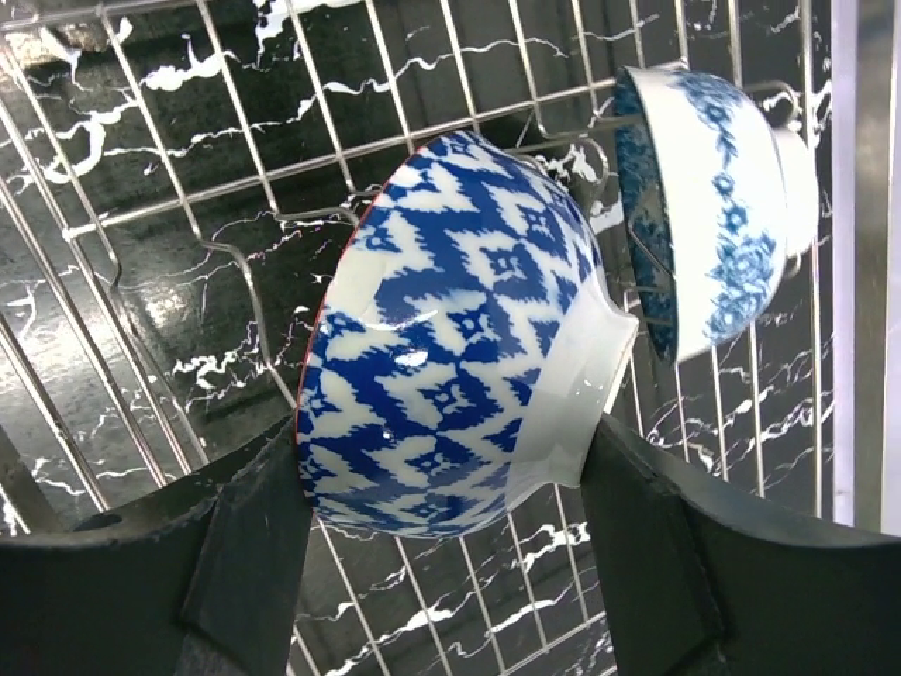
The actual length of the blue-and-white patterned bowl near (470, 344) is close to 94 millimeters.
